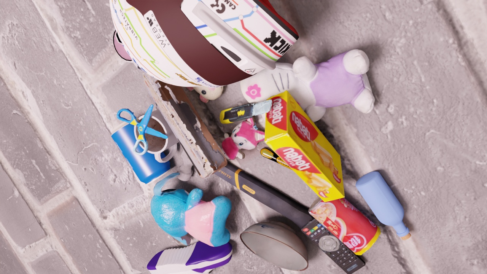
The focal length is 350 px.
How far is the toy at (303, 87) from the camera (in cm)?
59.1
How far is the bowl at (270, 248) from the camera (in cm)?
73.2
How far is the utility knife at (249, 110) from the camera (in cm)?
61.6
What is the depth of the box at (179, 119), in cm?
66.4
